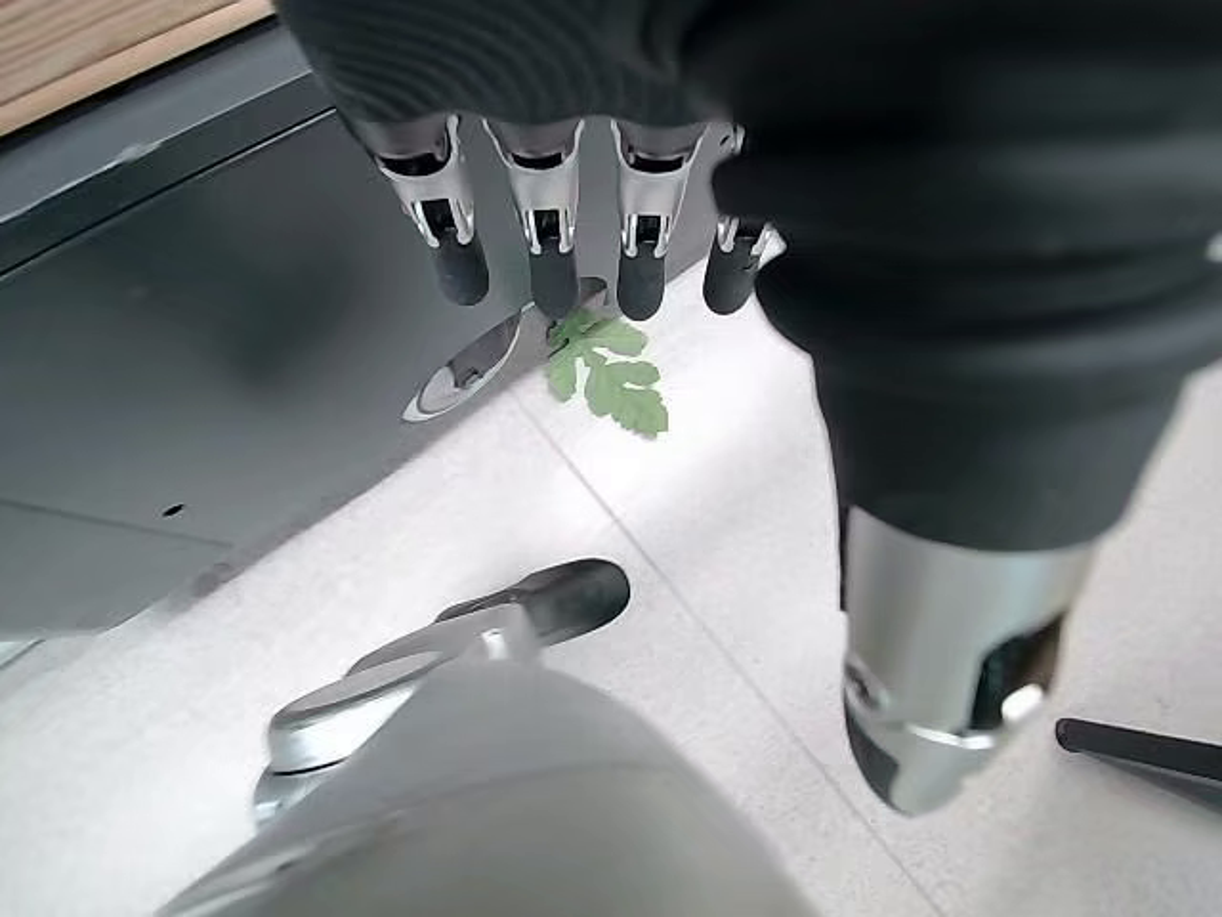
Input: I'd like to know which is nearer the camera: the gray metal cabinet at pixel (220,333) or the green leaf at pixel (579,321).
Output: The gray metal cabinet
